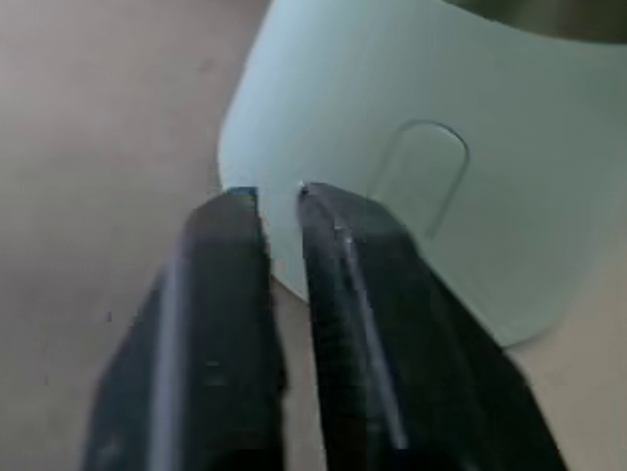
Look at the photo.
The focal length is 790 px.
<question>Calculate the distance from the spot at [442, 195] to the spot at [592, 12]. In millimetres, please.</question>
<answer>36 millimetres</answer>
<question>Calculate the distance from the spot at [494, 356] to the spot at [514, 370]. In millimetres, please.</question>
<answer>2 millimetres</answer>
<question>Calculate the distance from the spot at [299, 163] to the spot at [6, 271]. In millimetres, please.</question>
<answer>57 millimetres</answer>
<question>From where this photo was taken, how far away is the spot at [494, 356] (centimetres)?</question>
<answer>7.1 centimetres</answer>
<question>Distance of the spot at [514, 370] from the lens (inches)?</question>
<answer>2.8 inches</answer>
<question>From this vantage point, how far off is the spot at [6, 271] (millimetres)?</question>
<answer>139 millimetres</answer>
